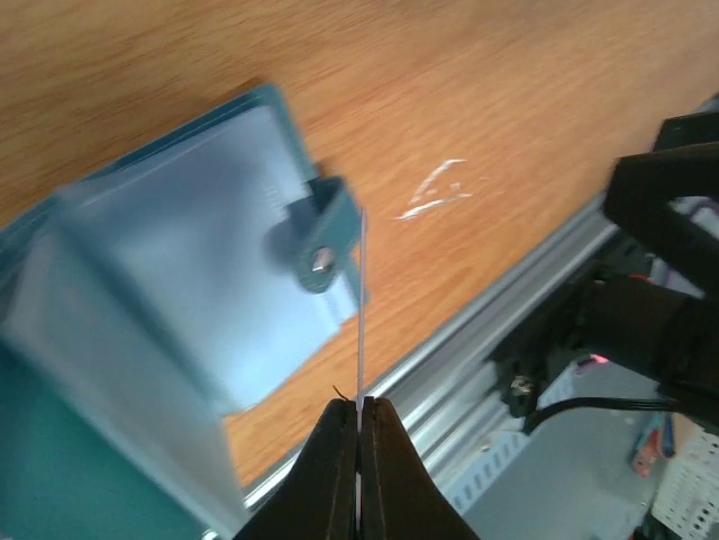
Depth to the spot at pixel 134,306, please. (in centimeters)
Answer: 13.3 cm
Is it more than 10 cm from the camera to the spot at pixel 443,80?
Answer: Yes
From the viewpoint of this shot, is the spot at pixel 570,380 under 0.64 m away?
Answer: Yes
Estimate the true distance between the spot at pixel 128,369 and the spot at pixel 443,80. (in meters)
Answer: 0.171 m
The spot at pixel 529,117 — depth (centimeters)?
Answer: 24.1 cm
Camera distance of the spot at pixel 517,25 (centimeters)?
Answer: 21.5 cm
